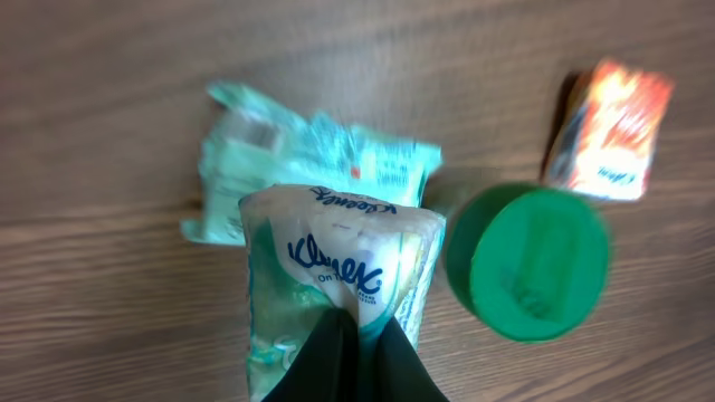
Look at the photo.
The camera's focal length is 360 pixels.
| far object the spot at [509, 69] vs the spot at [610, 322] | The spot at [610, 322] |
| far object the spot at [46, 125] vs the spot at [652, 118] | The spot at [652, 118] |
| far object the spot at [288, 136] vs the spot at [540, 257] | The spot at [288, 136] |
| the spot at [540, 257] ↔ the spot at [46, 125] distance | 23.5 centimeters |
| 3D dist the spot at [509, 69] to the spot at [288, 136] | 14.1 centimeters |
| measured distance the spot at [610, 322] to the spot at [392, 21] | 25.7 centimeters |
